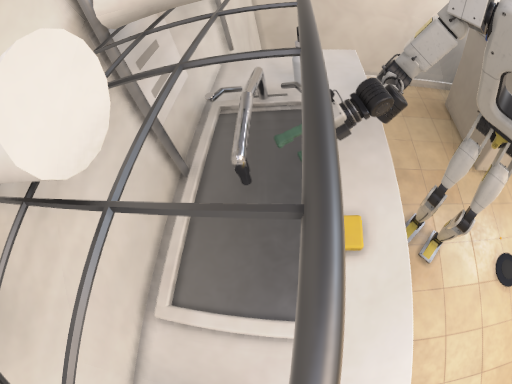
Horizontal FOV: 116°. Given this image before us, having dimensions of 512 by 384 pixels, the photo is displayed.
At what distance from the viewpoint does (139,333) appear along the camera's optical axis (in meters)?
0.551

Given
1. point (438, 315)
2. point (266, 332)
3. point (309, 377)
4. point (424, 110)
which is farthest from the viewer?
point (424, 110)

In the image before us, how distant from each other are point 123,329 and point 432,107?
2.850m

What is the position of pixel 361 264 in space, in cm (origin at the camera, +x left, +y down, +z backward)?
(-25.6, 17.6, -56.3)

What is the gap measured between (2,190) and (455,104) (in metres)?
2.880

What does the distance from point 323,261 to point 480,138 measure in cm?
231.6

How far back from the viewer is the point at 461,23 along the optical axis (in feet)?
1.475

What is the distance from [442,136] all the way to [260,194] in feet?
6.790

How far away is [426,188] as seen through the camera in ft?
5.285

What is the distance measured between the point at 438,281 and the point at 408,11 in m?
2.272

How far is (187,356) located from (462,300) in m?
1.653

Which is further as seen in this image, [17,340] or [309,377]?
[17,340]

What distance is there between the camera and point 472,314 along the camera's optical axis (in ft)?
3.526

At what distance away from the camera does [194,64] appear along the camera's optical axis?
0.215 metres

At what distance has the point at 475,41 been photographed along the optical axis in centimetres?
124.5

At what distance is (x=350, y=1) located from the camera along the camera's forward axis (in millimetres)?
1693

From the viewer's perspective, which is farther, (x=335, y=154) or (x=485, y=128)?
(x=485, y=128)

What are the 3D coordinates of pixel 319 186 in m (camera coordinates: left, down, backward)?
(-0.029, -0.002, -0.112)

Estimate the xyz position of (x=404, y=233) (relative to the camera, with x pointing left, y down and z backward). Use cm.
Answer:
(-38.7, 10.8, -57.7)

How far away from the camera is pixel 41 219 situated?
1.037 feet

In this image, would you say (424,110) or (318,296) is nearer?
(318,296)

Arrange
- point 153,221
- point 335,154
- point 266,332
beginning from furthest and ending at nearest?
point 153,221, point 266,332, point 335,154

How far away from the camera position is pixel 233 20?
53.29 inches
